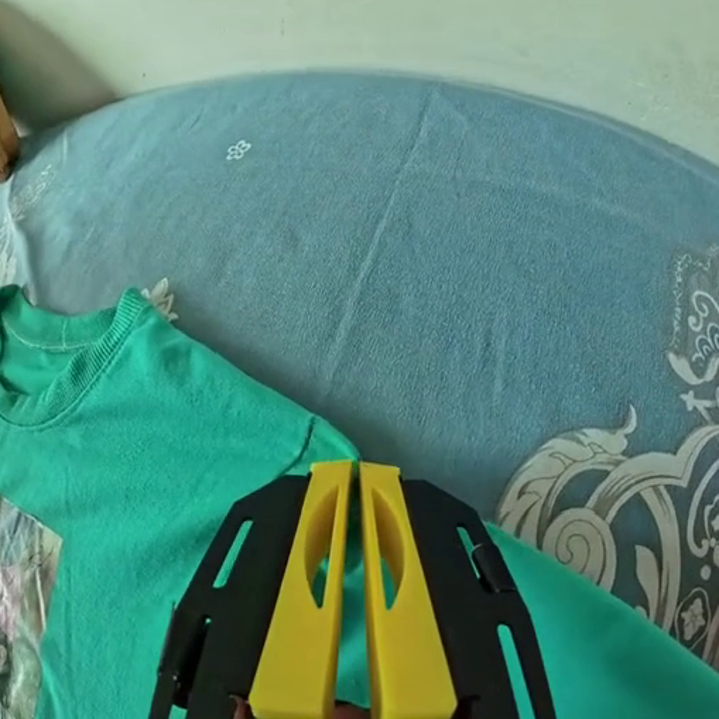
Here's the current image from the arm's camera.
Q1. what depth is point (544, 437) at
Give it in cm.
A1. 18.4

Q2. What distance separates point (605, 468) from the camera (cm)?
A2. 17.1

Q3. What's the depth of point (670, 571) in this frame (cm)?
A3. 14.3

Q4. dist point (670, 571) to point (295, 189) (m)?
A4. 0.331

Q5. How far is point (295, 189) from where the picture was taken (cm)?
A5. 28.3

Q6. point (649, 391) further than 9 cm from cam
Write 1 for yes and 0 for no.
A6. 1

